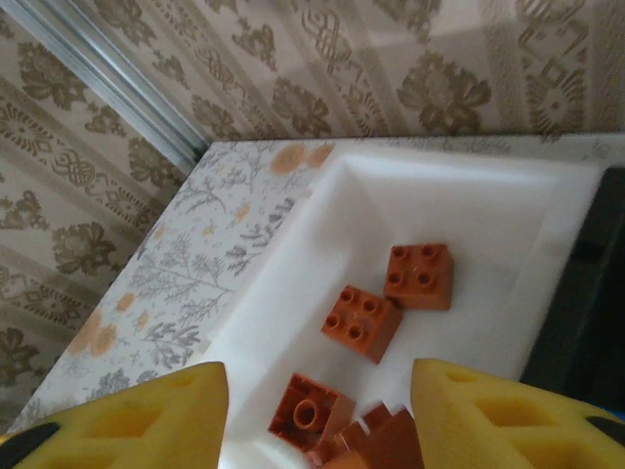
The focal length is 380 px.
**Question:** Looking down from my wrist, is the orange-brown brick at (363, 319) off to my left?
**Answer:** no

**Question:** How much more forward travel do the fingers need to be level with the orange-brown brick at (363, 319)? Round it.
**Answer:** 10 centimetres

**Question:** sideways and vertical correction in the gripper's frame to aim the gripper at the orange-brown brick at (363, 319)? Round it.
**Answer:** right 3 centimetres, down 6 centimetres

